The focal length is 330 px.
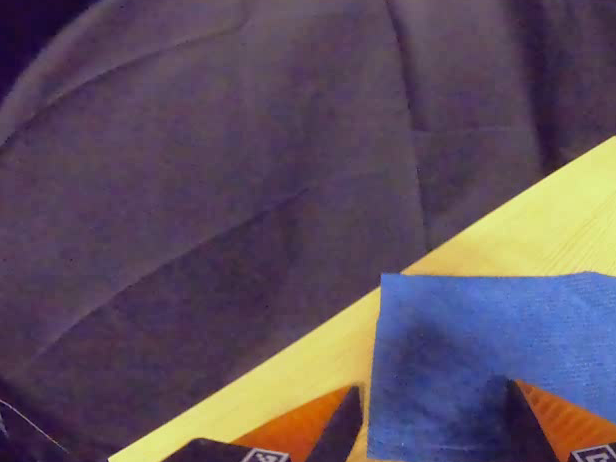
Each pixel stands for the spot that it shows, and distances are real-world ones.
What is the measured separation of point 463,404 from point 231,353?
2.137 feet

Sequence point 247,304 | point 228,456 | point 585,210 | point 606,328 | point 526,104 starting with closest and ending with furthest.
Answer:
point 228,456 → point 606,328 → point 585,210 → point 526,104 → point 247,304

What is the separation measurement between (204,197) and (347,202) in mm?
262

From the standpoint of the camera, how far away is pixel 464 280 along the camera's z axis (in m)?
0.183

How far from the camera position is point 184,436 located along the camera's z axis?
0.162 m

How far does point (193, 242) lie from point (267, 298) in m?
0.212

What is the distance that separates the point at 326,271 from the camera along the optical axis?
667 mm

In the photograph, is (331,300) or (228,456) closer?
(228,456)

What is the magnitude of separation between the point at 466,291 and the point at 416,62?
46.3 centimetres

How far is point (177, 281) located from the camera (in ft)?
1.860

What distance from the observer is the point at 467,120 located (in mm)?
508

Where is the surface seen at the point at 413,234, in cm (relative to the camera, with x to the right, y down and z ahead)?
(23.0, 0.7, 67.4)

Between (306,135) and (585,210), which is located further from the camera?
(306,135)

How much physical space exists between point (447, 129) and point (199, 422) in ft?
1.972

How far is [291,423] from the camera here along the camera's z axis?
10.5cm

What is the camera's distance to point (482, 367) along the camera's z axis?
13.2 cm

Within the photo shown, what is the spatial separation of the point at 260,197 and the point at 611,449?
552 millimetres

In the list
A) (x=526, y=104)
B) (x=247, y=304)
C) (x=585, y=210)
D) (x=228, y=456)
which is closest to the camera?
(x=228, y=456)

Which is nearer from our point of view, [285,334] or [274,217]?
[274,217]

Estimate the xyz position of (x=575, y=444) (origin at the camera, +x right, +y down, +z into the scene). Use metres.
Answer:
(0.075, 0.075, 0.050)

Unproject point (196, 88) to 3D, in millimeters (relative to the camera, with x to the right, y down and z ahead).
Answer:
(-186, -234, 410)

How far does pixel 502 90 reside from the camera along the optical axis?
44.7 cm

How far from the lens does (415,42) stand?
1.395 ft
